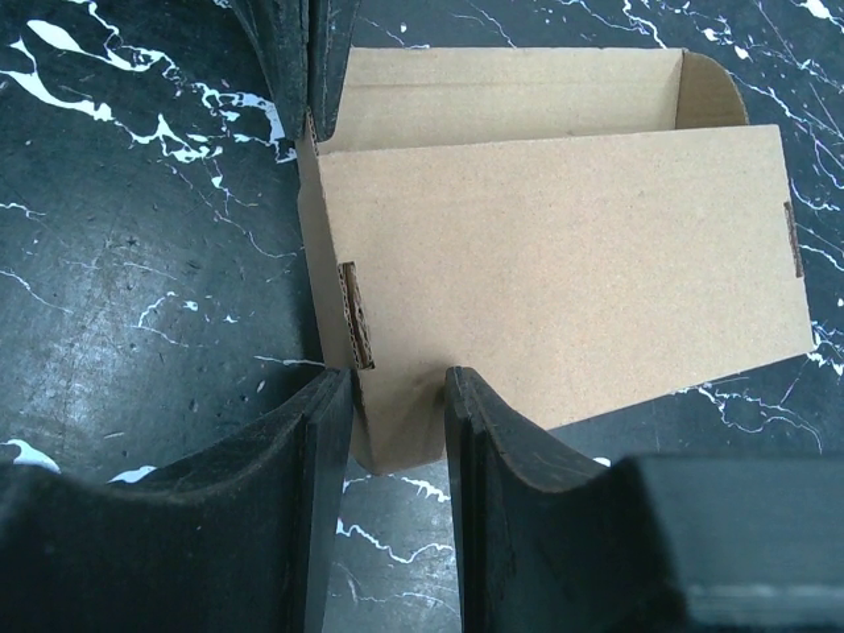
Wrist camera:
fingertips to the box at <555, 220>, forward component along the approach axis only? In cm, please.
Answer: The box at <555, 220>: 4.7 cm.
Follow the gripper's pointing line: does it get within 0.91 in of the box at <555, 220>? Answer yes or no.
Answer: No.
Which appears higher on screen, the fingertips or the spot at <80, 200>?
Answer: In the picture, the spot at <80, 200> appears higher than the fingertips.
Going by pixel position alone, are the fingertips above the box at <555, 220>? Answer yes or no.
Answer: No.
